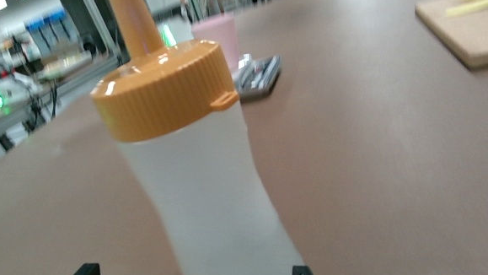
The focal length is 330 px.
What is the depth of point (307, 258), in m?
0.22
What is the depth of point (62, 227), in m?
0.37
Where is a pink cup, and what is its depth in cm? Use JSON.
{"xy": [217, 29], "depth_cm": 53.1}
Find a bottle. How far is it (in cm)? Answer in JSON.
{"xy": [168, 105], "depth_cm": 10.0}
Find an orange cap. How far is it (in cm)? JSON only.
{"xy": [168, 88], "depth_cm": 9.8}
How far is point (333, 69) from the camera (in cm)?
51.2
